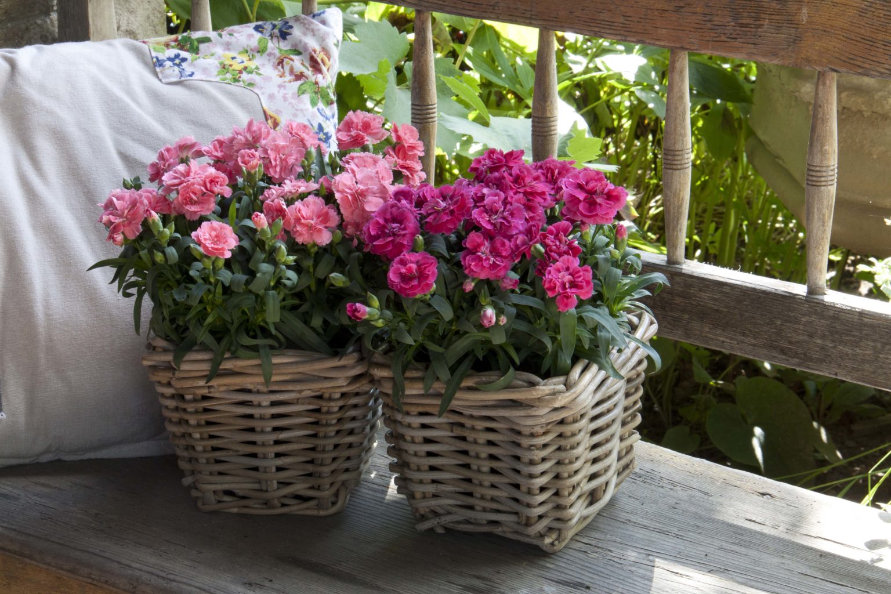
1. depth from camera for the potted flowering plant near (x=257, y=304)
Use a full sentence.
Judging by eye, the potted flowering plant near (x=257, y=304) is 87.4 cm from the camera.
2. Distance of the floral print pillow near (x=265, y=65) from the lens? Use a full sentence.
The estimated depth of the floral print pillow near (x=265, y=65) from the camera is 108.4 cm.
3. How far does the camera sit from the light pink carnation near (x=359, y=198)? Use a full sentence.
The light pink carnation near (x=359, y=198) lies at roughly 87.6 cm from the camera.
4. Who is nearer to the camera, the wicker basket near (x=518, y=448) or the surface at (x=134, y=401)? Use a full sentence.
For the wicker basket near (x=518, y=448) versus the surface at (x=134, y=401), closer to the camera is the wicker basket near (x=518, y=448).
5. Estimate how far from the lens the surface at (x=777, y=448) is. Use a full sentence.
In camera coordinates, the surface at (x=777, y=448) has a depth of 158.2 cm.
